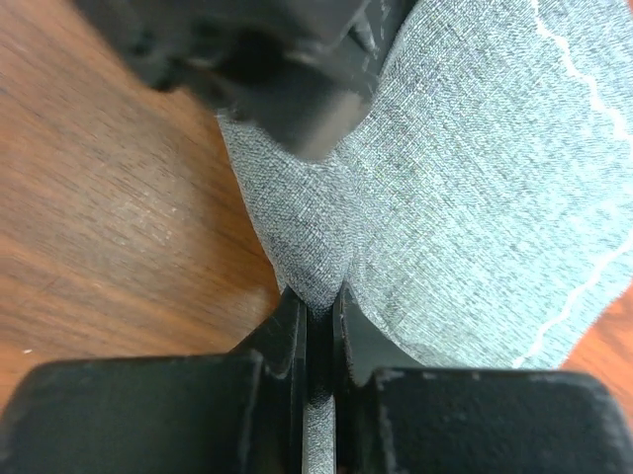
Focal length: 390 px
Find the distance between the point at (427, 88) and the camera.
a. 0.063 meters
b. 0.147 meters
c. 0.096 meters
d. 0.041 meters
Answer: b
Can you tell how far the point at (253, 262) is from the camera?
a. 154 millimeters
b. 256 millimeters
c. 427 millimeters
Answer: a
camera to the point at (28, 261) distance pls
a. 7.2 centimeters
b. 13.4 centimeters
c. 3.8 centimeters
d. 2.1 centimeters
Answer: b
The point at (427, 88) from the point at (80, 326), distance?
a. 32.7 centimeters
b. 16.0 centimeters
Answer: b
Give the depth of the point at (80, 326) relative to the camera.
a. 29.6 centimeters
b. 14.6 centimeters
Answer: b
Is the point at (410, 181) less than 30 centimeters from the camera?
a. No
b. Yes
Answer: b
